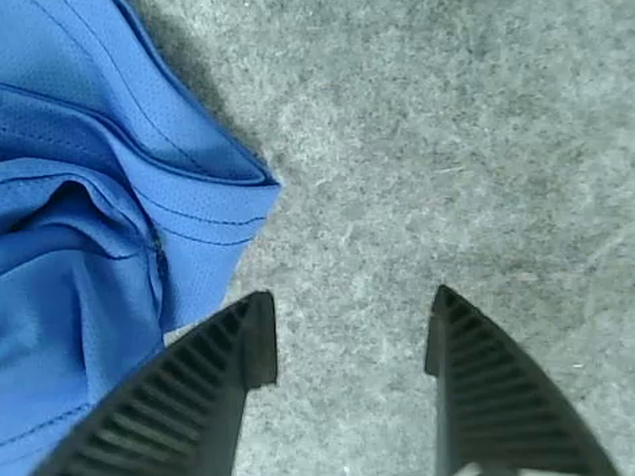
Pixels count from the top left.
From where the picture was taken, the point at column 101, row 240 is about 16 centimeters away.
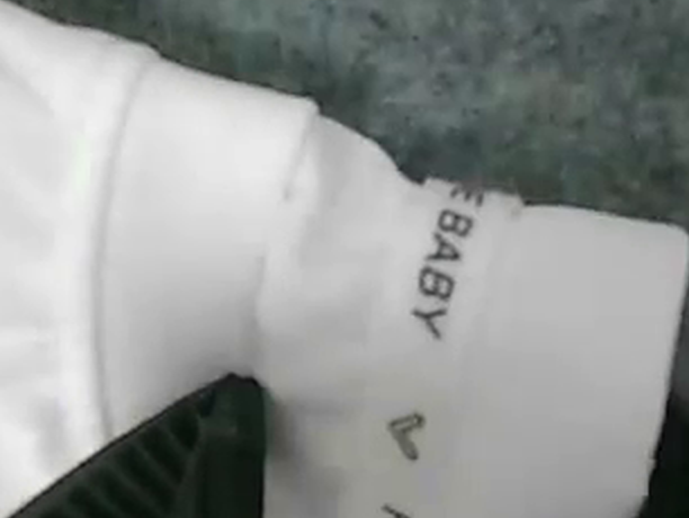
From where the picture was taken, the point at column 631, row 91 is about 14 centimeters away.
